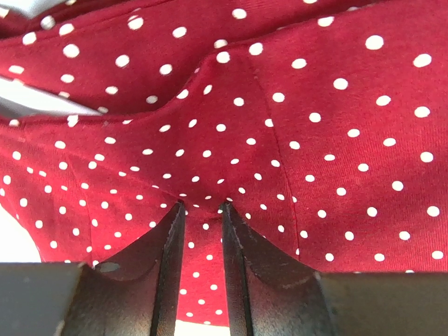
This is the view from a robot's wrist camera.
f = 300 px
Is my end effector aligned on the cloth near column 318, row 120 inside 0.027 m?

no

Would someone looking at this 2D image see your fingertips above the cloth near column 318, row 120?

no

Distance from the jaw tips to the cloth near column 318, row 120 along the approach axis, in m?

0.009 m

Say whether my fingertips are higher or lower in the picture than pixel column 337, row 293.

higher

